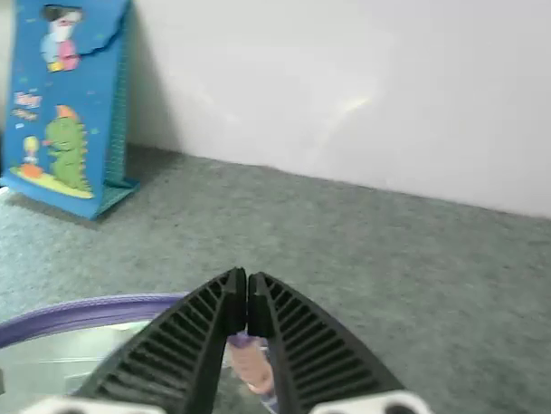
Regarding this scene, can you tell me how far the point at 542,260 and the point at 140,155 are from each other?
1.711ft

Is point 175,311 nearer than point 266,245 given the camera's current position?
Yes

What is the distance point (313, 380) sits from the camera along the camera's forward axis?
0.085 m

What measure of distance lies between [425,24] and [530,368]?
0.290m

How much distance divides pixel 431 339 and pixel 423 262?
8.0cm

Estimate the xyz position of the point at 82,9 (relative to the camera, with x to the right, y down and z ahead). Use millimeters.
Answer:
(-229, -234, 488)

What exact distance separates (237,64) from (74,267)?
29.4 cm

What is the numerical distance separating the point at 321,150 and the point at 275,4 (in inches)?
6.51

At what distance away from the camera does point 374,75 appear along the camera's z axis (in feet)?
1.306

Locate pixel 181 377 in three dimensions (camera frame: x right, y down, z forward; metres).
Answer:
(-0.020, 0.036, 0.086)

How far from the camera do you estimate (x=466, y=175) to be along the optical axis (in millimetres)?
422

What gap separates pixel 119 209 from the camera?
52.8 cm

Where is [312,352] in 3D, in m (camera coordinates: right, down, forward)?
(0.008, 0.033, 0.091)

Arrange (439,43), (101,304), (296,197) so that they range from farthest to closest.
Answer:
(296,197), (439,43), (101,304)

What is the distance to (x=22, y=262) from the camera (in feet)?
1.600

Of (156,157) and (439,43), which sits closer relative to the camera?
(439,43)

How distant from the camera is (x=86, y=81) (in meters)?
0.502

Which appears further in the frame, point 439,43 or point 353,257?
point 353,257

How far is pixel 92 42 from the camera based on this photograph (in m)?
0.487

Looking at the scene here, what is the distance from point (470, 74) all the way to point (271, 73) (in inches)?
7.84

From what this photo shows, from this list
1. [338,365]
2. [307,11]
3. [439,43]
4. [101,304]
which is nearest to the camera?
[338,365]

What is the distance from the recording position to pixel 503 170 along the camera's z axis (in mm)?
401

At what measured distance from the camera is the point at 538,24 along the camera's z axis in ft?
1.022
